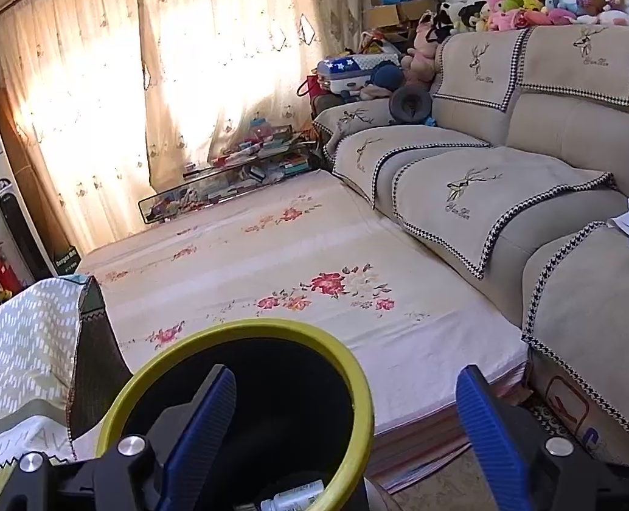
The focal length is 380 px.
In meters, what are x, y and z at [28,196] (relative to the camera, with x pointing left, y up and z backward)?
(2.075, 0.452, -2.093)

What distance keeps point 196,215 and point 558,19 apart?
7.322 feet

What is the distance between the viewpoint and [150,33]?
213.9cm

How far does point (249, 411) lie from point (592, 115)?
130.5 centimetres

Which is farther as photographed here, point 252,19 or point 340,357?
point 252,19

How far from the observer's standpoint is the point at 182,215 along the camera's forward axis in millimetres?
2405

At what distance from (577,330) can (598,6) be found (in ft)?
4.25

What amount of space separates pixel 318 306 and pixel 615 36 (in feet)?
4.52

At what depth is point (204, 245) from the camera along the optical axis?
180.5 centimetres

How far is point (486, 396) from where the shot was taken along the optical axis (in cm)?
8.4

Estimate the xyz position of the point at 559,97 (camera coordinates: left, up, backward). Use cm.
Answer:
(-88.0, 60.0, -106.7)

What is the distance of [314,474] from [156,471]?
41.3 centimetres

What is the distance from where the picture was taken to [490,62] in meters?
1.41

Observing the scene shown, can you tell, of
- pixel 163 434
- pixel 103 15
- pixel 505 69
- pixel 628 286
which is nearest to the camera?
pixel 163 434

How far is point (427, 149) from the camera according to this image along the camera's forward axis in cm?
143.1

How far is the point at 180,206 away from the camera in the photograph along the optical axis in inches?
95.07

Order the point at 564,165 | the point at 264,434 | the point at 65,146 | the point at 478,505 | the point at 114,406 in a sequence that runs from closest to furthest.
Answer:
the point at 114,406 < the point at 264,434 < the point at 478,505 < the point at 564,165 < the point at 65,146

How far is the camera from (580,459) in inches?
2.16

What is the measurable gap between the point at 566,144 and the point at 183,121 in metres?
2.42

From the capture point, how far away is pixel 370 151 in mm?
1579

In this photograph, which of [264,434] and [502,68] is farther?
[502,68]

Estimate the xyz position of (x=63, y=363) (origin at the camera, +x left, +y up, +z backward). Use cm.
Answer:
(26.9, -10.8, -31.9)

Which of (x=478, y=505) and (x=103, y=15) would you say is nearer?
(x=478, y=505)
